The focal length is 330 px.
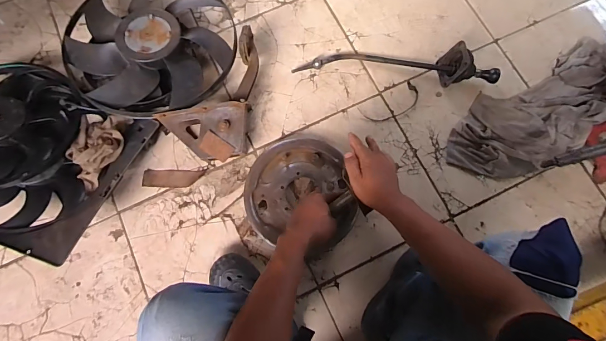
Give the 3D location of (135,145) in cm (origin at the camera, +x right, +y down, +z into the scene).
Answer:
(-42.7, -6.4, 84.8)

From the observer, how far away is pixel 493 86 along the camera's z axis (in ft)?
3.155

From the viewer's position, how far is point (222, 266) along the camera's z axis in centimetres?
76.6

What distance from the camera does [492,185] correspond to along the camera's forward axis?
2.897 ft

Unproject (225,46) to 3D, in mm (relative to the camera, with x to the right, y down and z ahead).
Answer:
(-219, -349, 939)

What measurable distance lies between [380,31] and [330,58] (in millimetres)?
186

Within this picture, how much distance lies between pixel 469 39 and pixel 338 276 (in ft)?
2.629

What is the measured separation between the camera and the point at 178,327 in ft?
1.297

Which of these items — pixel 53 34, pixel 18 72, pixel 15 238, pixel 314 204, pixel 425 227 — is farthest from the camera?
pixel 53 34

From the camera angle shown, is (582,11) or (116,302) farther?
(582,11)

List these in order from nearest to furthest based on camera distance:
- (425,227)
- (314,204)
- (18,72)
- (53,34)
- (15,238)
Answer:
(425,227) < (314,204) < (15,238) < (18,72) < (53,34)

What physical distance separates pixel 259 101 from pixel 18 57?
0.714 meters

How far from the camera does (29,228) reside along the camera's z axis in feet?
2.412

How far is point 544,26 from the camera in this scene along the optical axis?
1063 mm

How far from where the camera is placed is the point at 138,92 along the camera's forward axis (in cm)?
86.4

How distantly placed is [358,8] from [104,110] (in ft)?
2.595

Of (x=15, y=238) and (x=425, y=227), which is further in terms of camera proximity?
(x=15, y=238)

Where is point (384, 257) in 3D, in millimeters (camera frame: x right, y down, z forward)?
(200, 214, 823)

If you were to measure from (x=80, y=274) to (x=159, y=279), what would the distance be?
0.600 feet

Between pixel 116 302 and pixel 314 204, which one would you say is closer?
pixel 314 204

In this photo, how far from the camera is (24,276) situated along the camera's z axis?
779 millimetres

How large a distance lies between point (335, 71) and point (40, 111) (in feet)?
2.562

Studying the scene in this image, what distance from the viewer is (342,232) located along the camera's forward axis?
0.857m
